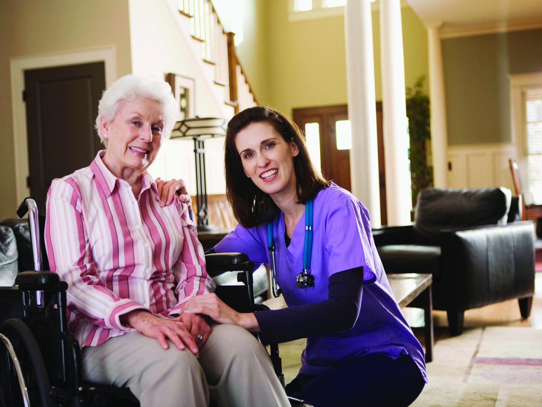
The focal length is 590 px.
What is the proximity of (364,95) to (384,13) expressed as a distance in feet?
4.78

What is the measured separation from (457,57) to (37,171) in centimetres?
626

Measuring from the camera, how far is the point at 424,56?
8950 mm

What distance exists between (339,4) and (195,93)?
4.26 m

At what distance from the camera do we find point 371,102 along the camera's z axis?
5.17 metres

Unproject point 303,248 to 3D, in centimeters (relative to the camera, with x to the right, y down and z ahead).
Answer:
(9, 12, 156)

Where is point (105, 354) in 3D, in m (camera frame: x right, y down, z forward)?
(-0.38, 0.35, 1.35)

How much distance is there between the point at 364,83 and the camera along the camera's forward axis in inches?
202

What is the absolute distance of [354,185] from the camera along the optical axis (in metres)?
5.33

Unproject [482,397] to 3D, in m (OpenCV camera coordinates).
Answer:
(0.92, 0.84, 2.58)

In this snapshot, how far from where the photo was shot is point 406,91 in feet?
29.2

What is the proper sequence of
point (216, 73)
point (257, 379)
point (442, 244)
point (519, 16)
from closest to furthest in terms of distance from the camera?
point (257, 379)
point (442, 244)
point (216, 73)
point (519, 16)

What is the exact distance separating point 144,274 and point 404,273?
278 centimetres

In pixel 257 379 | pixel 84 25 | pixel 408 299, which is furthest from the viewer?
pixel 84 25

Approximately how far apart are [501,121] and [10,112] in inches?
262

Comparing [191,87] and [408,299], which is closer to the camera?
[408,299]

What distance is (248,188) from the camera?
1.76 metres

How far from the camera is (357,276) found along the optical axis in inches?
56.2

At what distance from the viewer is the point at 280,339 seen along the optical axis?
133 cm

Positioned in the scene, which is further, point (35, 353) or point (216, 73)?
point (216, 73)

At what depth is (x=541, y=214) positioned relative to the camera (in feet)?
22.4

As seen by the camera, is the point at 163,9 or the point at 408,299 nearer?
the point at 408,299

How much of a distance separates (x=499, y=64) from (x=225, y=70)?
4.21 metres
